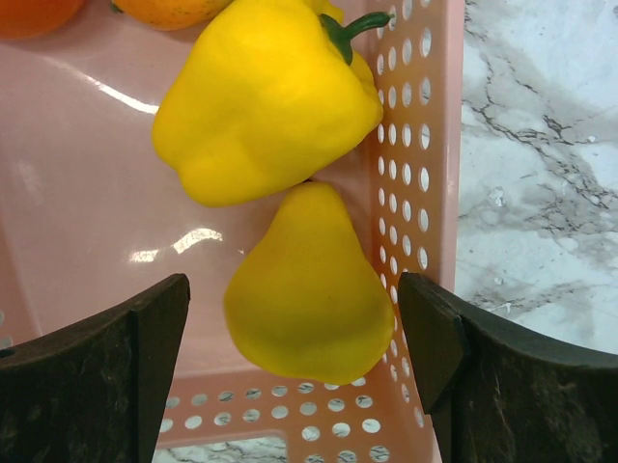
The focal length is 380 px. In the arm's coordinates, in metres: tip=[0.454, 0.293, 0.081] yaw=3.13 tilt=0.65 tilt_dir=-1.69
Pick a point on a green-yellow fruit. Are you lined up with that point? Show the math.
Green-yellow fruit: at (310, 315)
Going straight down, the gripper lands at: (293, 279)
Gap right in the picture ≈ 0.005 m
Gap up in the picture ≈ -0.011 m
Picture right, in the arm's axes = (cos(yaw), sin(yaw)) = (cos(3.13), sin(3.13)) = (-1.000, 0.012)
Picture up, in the arm's axes = (-sin(yaw), cos(yaw)) = (-0.012, -1.000)
Move = gap right × picture right + gap up × picture up = 0.005 × (-1.000, 0.012) + (-0.011) × (-0.012, -1.000) = (-0.005, 0.011) m
New position = tip + move = (0.454, 0.293) + (-0.005, 0.011) = (0.449, 0.304) m
Length of the move = √((-0.005)² + 0.011²) = 0.012 m
Lined up (within 0.02 m)? 0.012 < 0.02, so yes
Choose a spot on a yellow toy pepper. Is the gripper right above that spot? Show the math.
Yellow toy pepper: at (271, 98)
Going straight down, the gripper lands at: (293, 279)
Gap right in the picture ≈ -0.007 m
Gap up in the picture ≈ 0.066 m
Picture right, in the arm's axes = (cos(yaw), sin(yaw)) = (cos(3.13), sin(3.13)) = (-1.000, 0.012)
Picture up, in the arm's axes = (-sin(yaw), cos(yaw)) = (-0.012, -1.000)
Move = gap right × picture right + gap up × picture up = -0.007 × (-1.000, 0.012) + 0.066 × (-0.012, -1.000) = (0.006, -0.066) m
New position = tip + move = (0.454, 0.293) + (0.006, -0.066) = (0.460, 0.227) m
Length of the move = √(0.006² + (-0.066)²) = 0.066 m
Lined up (within 0.02 m)? 0.066 ≥ 0.02, so no
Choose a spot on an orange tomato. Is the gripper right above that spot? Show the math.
Orange tomato: at (24, 18)
Going straight down, the gripper lands at: (293, 279)
Gap right in the picture ≈ -0.101 m
Gap up in the picture ≈ 0.099 m
Picture right, in the arm's axes = (cos(yaw), sin(yaw)) = (cos(3.13), sin(3.13)) = (-1.000, 0.012)
Picture up, in the arm's axes = (-sin(yaw), cos(yaw)) = (-0.012, -1.000)
Move = gap right × picture right + gap up × picture up = -0.101 × (-1.000, 0.012) + 0.099 × (-0.012, -1.000) = (0.100, -0.100) m
New position = tip + move = (0.454, 0.293) + (0.100, -0.100) = (0.554, 0.193) m
Length of the move = √(0.100² + (-0.100)²) = 0.141 m
Lined up (within 0.02 m)? 0.141 ≥ 0.02, so no
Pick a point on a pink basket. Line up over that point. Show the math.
Pink basket: at (99, 221)
Going straight down, the gripper lands at: (293, 279)
Gap right in the picture ≈ -0.098 m
Gap up in the picture ≈ 0.013 m
Picture right, in the arm's axes = (cos(yaw), sin(yaw)) = (cos(3.13), sin(3.13)) = (-1.000, 0.012)
Picture up, in the arm's axes = (-sin(yaw), cos(yaw)) = (-0.012, -1.000)
Move = gap right × picture right + gap up × picture up = -0.098 × (-1.000, 0.012) + 0.013 × (-0.012, -1.000) = (0.098, -0.014) m
New position = tip + move = (0.454, 0.293) + (0.098, -0.014) = (0.552, 0.279) m
Length of the move = √(0.098² + (-0.014)²) = 0.099 m
Already lined up (within 0.02 m)? 0.099 ≥ 0.02, so no
